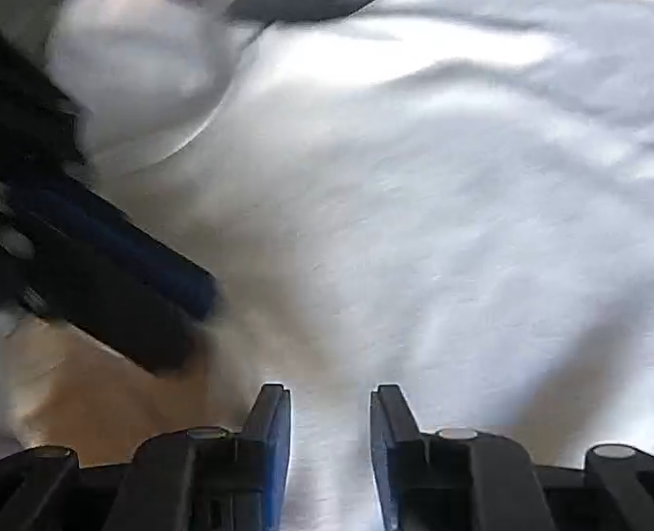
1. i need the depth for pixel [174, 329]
171 mm
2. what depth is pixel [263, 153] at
271 mm
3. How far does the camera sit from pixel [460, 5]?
317 mm
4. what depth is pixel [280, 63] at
299 mm
